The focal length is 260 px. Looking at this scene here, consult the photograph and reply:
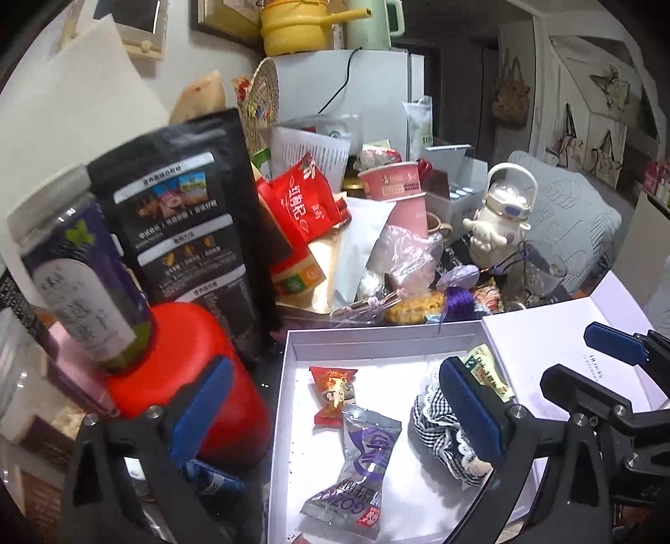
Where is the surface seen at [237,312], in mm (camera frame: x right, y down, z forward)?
(-92, 29, 234)

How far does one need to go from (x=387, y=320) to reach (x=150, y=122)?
0.452 m

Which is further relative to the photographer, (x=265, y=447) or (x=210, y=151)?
(x=265, y=447)

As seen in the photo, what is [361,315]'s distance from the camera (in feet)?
0.896

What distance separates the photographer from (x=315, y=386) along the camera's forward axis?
271 mm

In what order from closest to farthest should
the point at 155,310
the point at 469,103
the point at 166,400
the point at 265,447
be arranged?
the point at 166,400
the point at 155,310
the point at 265,447
the point at 469,103

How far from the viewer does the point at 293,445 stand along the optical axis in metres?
0.219

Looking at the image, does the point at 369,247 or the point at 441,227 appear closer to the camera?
the point at 369,247

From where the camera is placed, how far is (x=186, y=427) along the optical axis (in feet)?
0.209

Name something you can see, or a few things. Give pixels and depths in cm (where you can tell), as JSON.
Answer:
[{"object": "silver-purple packet", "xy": [360, 464], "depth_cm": 16.9}, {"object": "green packet", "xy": [487, 368], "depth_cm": 22.3}, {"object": "white open box", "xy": [288, 376], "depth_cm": 24.6}, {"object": "red canister", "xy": [192, 376]}, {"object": "red snack packet", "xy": [333, 393], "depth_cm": 23.2}, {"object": "checked dress", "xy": [436, 419], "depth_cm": 18.9}]

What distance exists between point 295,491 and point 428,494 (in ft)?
0.414

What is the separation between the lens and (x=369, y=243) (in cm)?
29.1

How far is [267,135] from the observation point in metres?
0.407

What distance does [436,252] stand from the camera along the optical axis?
0.299 metres

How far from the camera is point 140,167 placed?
0.452ft

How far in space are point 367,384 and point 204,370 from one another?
0.215 m

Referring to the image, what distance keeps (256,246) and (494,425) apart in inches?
8.64

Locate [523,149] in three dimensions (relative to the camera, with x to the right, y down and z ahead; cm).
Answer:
(146.0, -102.5, 136.8)
